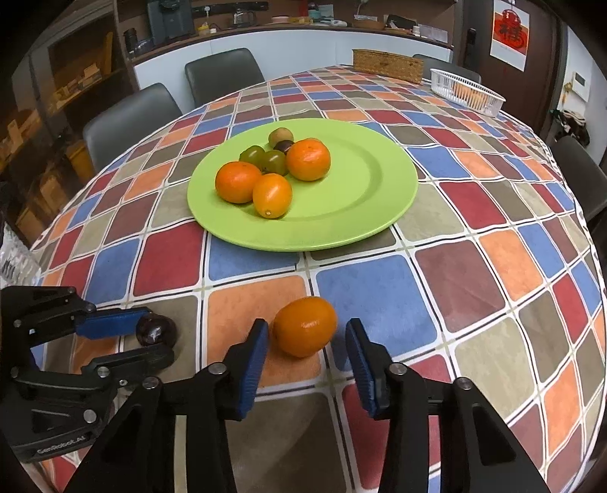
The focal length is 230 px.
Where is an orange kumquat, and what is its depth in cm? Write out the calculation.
Location: (304, 326)
Edge pixels: (277, 347), (332, 305)
Size in pixels = sqrt((332 - 277)^2 + (347 - 305)^2) = 69 px
Actual size: about 3.6 cm
Depth = focal length * actual size / size in pixels = 230 * 3.6 / 69 = 12.0 cm
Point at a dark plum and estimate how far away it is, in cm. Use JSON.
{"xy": [155, 331], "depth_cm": 11.6}
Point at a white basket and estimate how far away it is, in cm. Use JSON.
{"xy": [466, 91], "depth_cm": 40.7}
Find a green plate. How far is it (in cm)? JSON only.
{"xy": [372, 182], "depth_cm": 20.1}
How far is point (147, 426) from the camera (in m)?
0.044
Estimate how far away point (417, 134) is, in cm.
28.8
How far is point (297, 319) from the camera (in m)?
0.111
